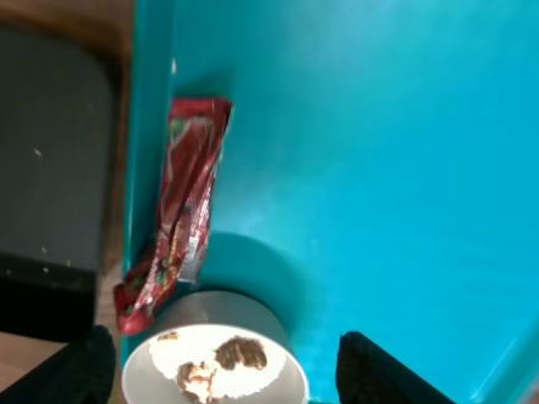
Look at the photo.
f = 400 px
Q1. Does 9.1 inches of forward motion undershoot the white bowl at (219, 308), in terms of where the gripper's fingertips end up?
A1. Nope.

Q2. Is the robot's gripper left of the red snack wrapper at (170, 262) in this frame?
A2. Nope.

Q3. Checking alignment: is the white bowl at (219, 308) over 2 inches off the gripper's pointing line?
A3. Yep.

